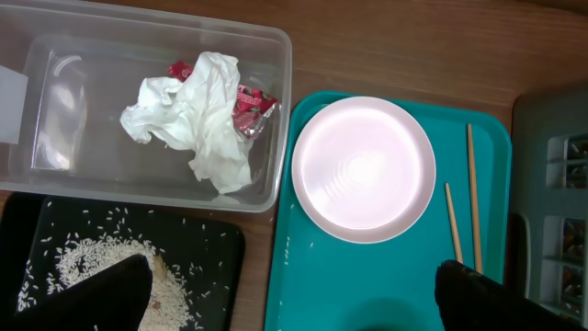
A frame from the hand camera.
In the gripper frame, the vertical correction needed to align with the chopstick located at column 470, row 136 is 7cm down.
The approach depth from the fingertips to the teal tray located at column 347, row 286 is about 21cm.
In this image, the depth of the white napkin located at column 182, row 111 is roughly 35cm.
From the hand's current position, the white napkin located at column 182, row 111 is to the left.
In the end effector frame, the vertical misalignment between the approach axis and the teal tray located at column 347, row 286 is 24cm down.
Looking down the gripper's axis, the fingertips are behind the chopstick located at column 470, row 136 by 32cm.
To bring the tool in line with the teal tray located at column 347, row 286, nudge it right.
